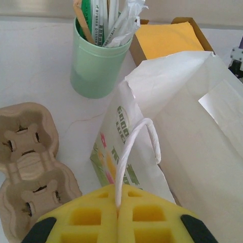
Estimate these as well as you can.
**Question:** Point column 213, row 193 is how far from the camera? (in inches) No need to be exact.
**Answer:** 10

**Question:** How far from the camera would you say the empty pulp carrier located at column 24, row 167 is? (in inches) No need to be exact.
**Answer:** 11

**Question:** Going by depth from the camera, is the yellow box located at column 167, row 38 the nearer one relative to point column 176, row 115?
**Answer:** no

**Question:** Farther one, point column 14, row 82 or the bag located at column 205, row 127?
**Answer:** point column 14, row 82

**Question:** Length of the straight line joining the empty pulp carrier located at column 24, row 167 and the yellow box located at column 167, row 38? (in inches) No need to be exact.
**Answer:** 18

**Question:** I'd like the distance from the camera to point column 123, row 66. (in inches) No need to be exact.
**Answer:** 20

